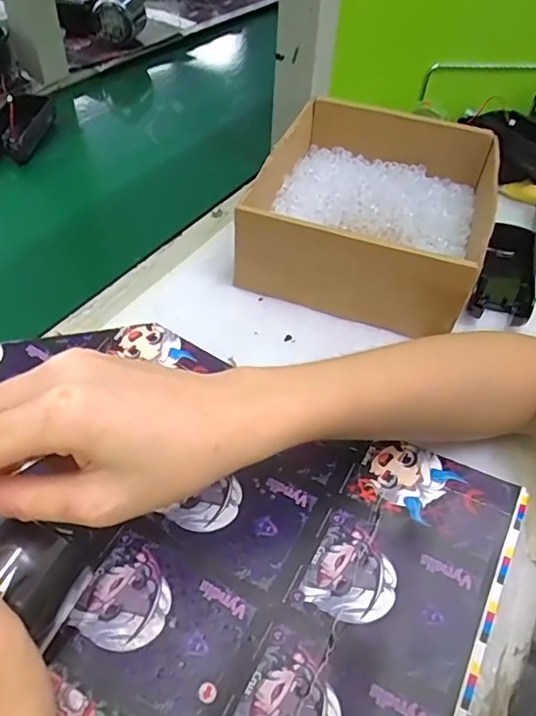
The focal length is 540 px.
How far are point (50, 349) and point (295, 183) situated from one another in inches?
9.99

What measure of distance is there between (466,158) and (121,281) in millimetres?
324

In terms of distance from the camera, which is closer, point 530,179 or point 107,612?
point 107,612

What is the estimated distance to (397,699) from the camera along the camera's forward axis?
0.781 feet

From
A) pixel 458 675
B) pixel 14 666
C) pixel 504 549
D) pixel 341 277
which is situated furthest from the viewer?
pixel 341 277

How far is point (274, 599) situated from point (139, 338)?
7.41 inches

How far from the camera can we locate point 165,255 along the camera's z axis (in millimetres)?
454

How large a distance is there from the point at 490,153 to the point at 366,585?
1.254 ft

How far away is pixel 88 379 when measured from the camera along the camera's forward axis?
19.8cm

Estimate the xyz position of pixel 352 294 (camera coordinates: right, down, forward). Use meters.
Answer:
(0.060, -0.045, 0.384)

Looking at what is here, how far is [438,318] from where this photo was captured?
37.7cm

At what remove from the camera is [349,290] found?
38.3 centimetres

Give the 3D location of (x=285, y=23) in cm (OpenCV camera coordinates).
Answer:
(1.5, -29.4, 47.6)

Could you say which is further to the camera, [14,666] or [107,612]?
[107,612]

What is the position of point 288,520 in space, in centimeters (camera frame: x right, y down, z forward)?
(1.1, 8.9, 29.5)

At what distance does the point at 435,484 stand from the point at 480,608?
6.5 centimetres

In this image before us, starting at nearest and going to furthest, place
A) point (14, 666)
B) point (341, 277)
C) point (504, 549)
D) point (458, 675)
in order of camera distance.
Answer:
point (14, 666) → point (458, 675) → point (504, 549) → point (341, 277)

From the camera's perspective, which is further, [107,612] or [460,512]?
[460,512]

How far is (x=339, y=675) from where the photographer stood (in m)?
0.246

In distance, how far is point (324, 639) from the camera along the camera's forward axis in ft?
0.840

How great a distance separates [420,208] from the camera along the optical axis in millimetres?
472

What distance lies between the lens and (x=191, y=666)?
0.812 feet

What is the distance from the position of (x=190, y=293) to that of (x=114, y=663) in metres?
0.245
